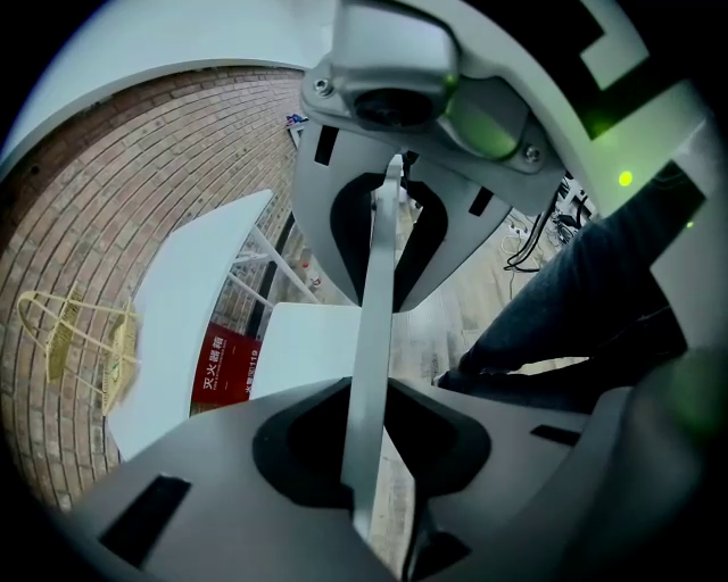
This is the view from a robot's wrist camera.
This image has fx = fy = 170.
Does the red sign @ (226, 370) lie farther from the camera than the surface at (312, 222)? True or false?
True
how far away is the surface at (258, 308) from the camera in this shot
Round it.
105 centimeters
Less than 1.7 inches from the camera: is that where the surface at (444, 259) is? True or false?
False
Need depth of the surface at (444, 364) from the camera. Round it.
79 centimeters
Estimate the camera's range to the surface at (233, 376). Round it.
62 centimeters
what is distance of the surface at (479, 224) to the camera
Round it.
6 centimeters
